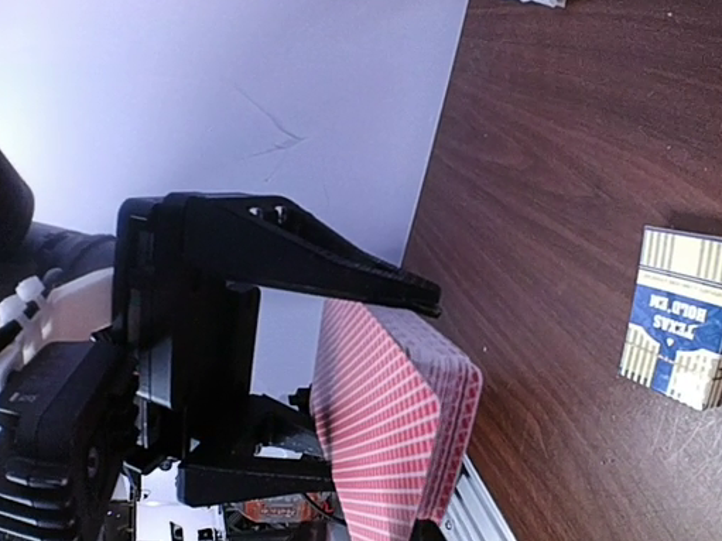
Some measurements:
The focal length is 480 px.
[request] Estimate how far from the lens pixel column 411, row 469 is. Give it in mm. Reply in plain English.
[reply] From the viewpoint of this photo, pixel column 411, row 469 is 92 mm away.
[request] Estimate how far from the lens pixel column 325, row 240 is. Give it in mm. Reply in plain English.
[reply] From the viewpoint of this photo, pixel column 325, row 240 is 175 mm away.
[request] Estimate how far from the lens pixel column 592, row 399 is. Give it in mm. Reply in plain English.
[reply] From the viewpoint of this photo, pixel column 592, row 399 is 299 mm away.
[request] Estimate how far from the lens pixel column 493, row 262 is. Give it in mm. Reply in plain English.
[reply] From the viewpoint of this photo, pixel column 493, row 262 is 422 mm away.
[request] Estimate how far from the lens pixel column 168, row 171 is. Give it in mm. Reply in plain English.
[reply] From the viewpoint of this photo, pixel column 168, row 171 is 530 mm away.
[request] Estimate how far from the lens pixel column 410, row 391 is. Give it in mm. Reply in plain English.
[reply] From the viewpoint of this photo, pixel column 410, row 391 is 98 mm away.
